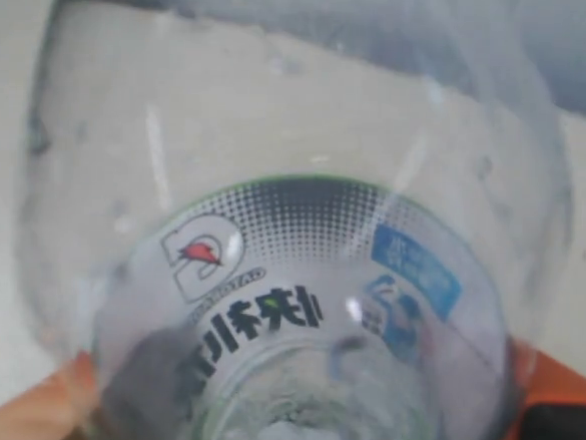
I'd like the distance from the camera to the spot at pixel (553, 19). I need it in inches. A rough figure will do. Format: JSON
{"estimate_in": 21}
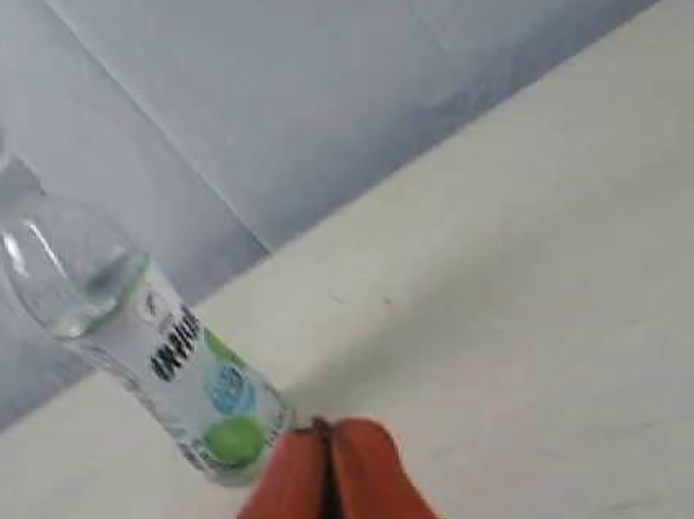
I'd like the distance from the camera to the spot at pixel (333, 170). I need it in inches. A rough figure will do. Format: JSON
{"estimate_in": 30}
